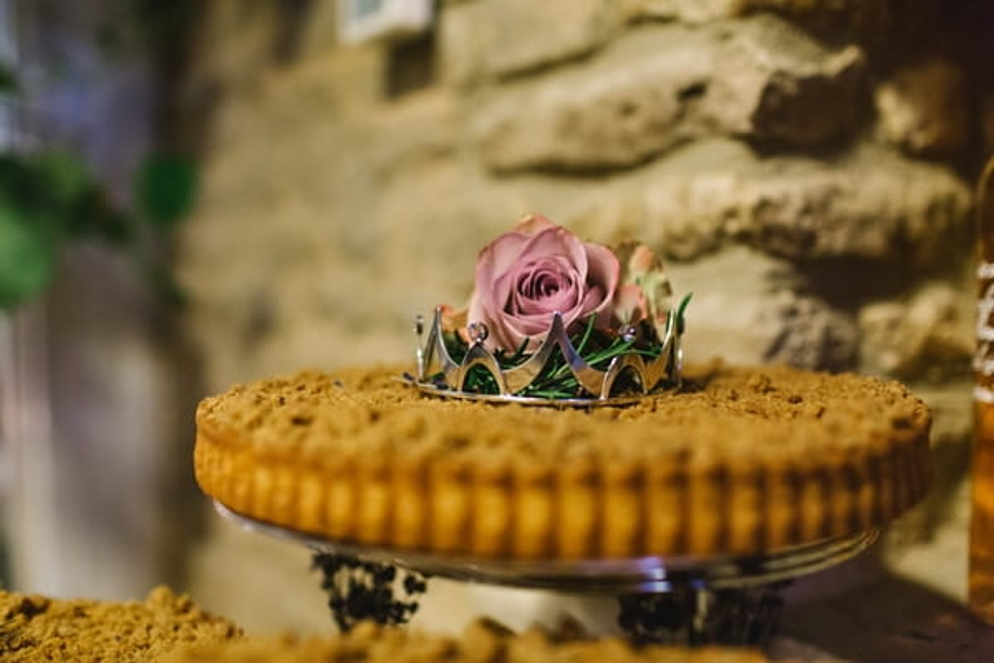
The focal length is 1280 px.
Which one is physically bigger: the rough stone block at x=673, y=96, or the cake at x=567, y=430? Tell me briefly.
In real life, the cake.

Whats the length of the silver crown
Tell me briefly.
Approximately 108 millimeters.

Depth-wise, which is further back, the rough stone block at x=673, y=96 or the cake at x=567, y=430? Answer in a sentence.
The rough stone block is the more distant one.

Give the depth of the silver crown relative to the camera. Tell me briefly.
Close to 509 millimeters.

